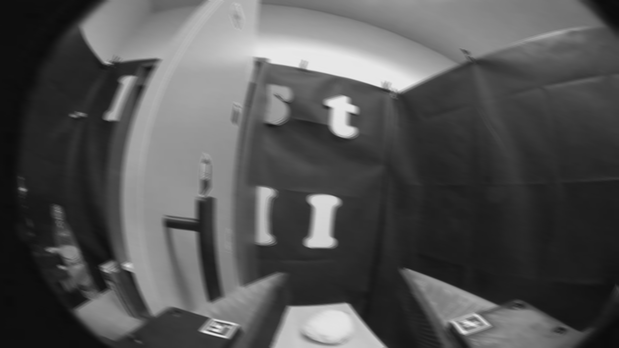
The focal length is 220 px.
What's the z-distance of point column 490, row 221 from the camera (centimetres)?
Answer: 43.6
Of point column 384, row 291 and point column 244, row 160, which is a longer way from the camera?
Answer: point column 384, row 291
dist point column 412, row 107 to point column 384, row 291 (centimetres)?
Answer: 99.7
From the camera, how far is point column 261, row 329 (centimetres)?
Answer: 7.4
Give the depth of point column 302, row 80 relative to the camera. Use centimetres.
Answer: 95.6
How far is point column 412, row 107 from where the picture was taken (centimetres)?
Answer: 88.5
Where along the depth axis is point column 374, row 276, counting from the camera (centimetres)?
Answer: 94.2
